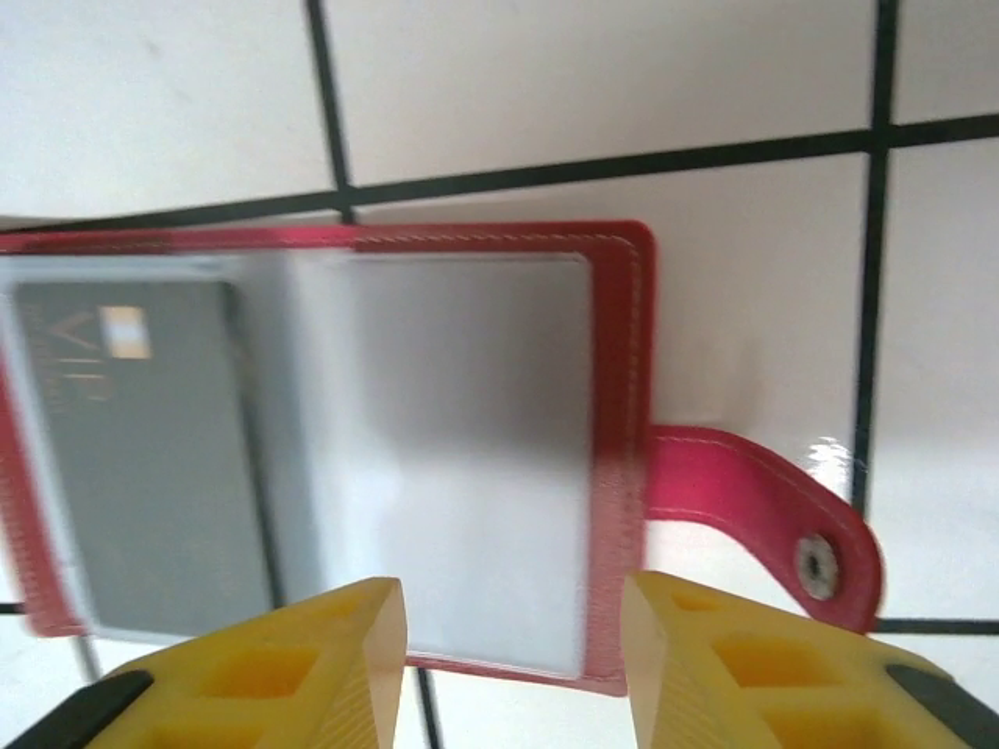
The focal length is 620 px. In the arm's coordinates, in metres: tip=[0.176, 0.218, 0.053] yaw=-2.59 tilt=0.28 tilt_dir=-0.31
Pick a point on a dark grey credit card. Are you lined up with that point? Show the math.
Dark grey credit card: pixel (147, 443)
Where the gripper would land: (542, 501)
Error right in the image ~ -0.087 m
Error up in the image ~ 0.011 m
Image right, in the arm's axes = (cos(yaw), sin(yaw)) = (cos(-2.59), sin(-2.59)) = (-0.852, -0.524)
Image up, in the arm's axes = (-sin(yaw), cos(yaw)) = (0.524, -0.852)
Move = error right * image right + error up * image up = -0.087 * (-0.852, -0.524) + 0.011 * (0.524, -0.852) = (0.080, 0.036) m
Target = tip + move = (0.176, 0.218) + (0.080, 0.036) = (0.256, 0.254) m
Length of the move = sqrt(0.080**2 + 0.036**2) = 0.088 m
Lined up (within 0.02 m)? 0.088 >= 0.02, so no
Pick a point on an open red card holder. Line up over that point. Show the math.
Open red card holder: pixel (623, 454)
Where the gripper would land: (542, 501)
Error right in the image ~ 0.015 m
Error up in the image ~ 0.012 m
Image right, in the arm's axes = (cos(yaw), sin(yaw)) = (cos(-2.59), sin(-2.59)) = (-0.852, -0.524)
Image up, in the arm's axes = (-sin(yaw), cos(yaw)) = (0.524, -0.852)
Move = error right * image right + error up * image up = 0.015 * (-0.852, -0.524) + 0.012 * (0.524, -0.852) = (-0.006, -0.018) m
Target = tip + move = (0.176, 0.218) + (-0.006, -0.018) = (0.170, 0.200) m
Length of the move = sqrt((-0.006)**2 + (-0.018)**2) = 0.019 m
Lined up before the move (within 0.02 m)? 0.019 < 0.02, so yes
